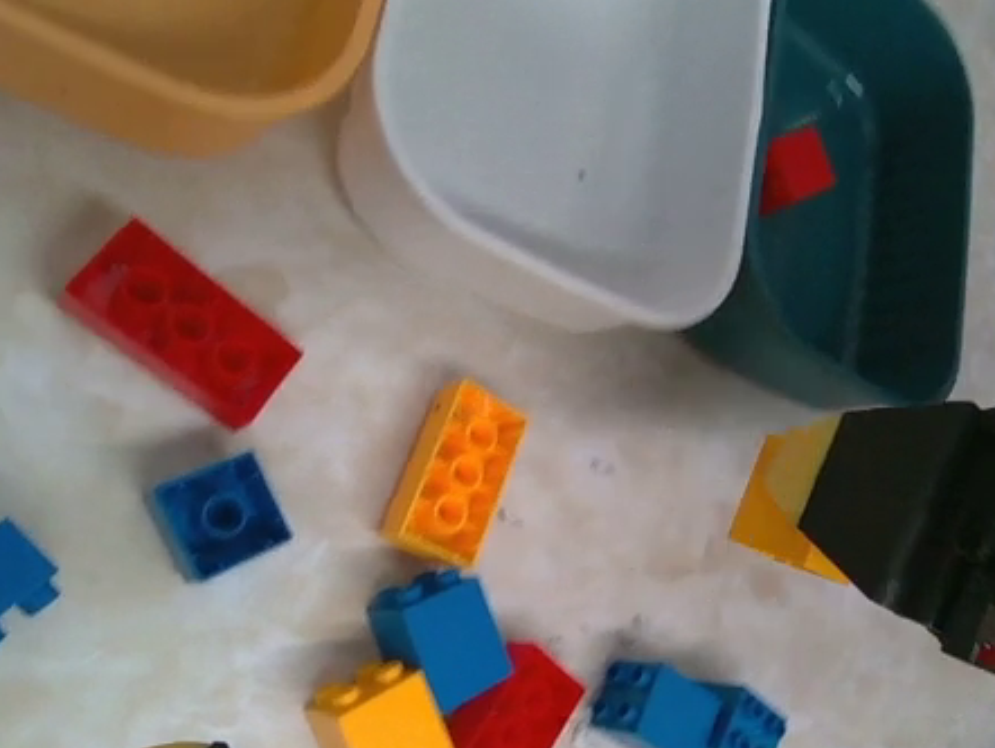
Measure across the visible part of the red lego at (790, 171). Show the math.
Real size ≈ 3.5 cm
Endpoints: (776, 136), (802, 201)
Size in the image = √((802 - 776)² + (201 - 136)²) = 70 px
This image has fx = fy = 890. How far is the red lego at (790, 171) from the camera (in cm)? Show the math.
Depth = focal length · real size / size in the image = 890 · 3.5 / 70 = 44.5 cm
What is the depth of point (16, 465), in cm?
25.8
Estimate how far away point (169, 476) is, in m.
0.283
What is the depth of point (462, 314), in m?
0.359
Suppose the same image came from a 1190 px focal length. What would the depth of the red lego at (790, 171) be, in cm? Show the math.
Depth = focal length · real size / size in the image = 1190 · 3.5 / 70 = 59.5 cm
